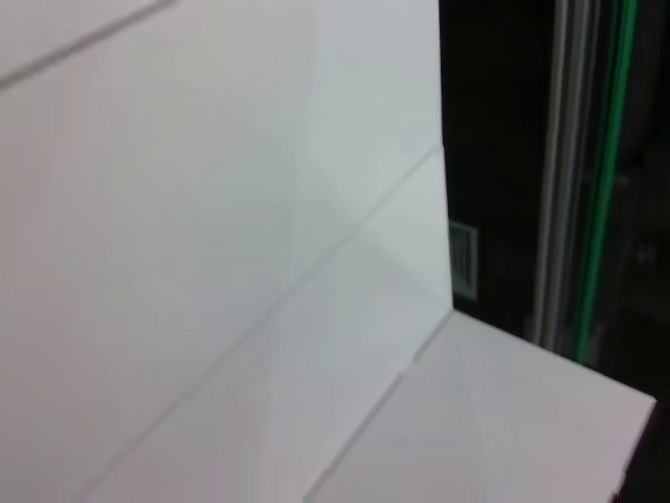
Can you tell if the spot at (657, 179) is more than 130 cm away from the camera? Yes
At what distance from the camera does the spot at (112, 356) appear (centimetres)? Depth: 62 cm.
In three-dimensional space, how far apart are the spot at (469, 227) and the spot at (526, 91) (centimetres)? Roughly 77 cm in a straight line.
